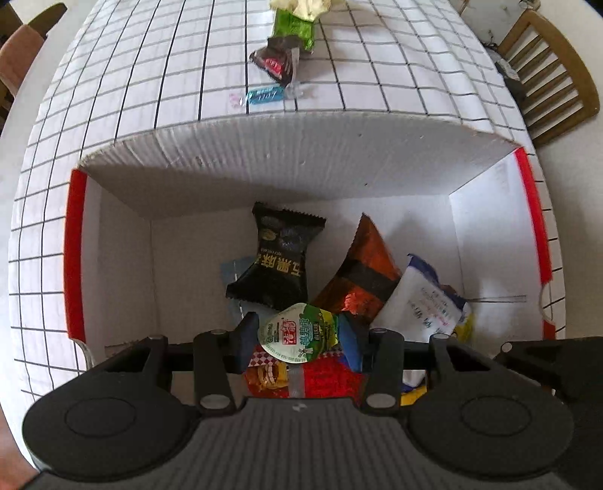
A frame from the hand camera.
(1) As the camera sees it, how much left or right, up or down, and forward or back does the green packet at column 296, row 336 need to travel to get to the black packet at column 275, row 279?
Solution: left 0.014 m; up 0.026 m; forward 0.036 m
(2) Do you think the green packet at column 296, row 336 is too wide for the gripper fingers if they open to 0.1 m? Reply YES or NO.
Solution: NO
